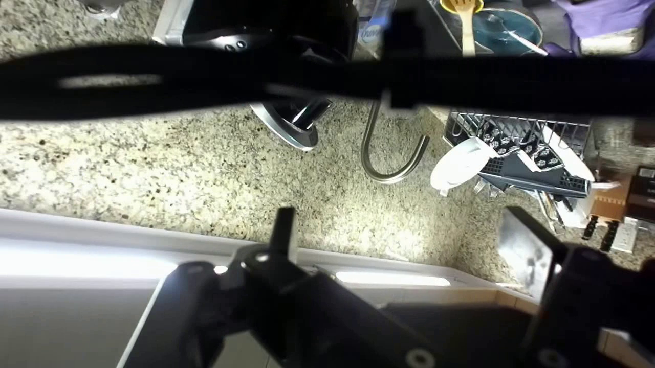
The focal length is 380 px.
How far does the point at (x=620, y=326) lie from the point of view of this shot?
11.5 cm.
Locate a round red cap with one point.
I can't see the round red cap here.
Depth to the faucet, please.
95.7 cm.
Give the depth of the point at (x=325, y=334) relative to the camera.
8.3 cm.
